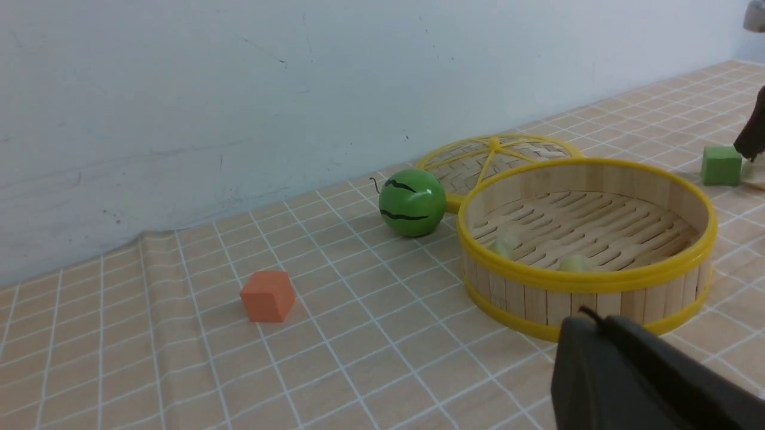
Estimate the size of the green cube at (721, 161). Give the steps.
Physical size ≈ 4.3 cm
Opposite edges: (720, 184), (722, 146)
Apparent size = √((722 − 720)² + (184 − 146)²) = 38 px
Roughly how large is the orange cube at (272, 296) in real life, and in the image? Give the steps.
Physical size ≈ 5.4 cm
Opposite edges: (240, 296), (295, 296)
Apparent size = 295 − 240 = 55 px
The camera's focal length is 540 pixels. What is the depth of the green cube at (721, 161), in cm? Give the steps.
Depth = focal length × physical size / apparent size = 540 × 4.3 / 38 = 61.1 cm
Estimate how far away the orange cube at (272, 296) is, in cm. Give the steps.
Depth = focal length × physical size / apparent size = 540 × 5.4 / 55 = 53.0 cm
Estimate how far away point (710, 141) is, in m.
0.714
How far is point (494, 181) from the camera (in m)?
0.561
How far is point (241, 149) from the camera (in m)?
0.719
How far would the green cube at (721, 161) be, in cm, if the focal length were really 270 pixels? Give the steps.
Depth = focal length × physical size / apparent size = 270 × 4.3 / 38 = 30.6 cm
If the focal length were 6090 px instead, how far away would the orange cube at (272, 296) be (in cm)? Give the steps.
Depth = focal length × physical size / apparent size = 6090 × 5.4 / 55 = 597.9 cm
